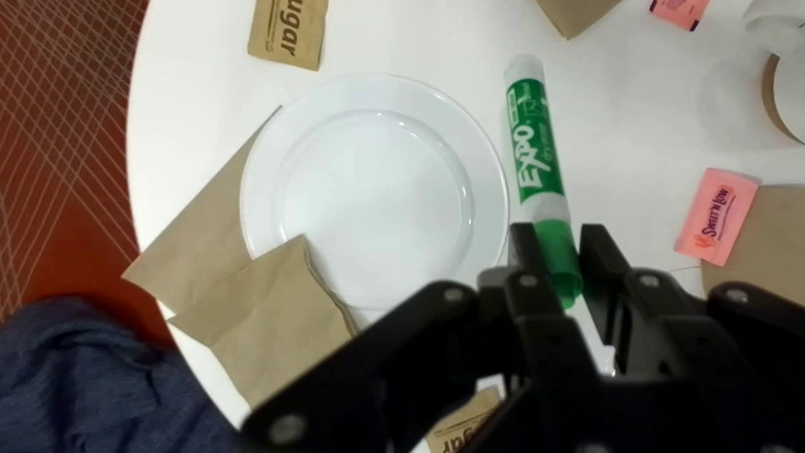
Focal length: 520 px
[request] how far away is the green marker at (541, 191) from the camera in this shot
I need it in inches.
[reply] 7.4
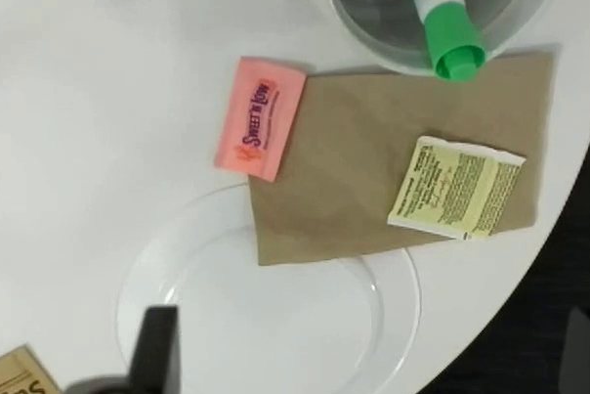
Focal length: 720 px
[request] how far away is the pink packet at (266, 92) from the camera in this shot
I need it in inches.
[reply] 14.7
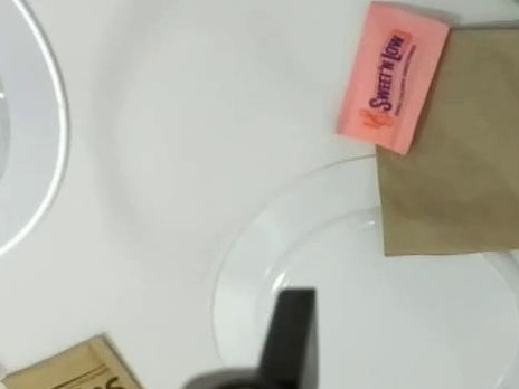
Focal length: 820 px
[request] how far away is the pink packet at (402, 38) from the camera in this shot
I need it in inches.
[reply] 13.7
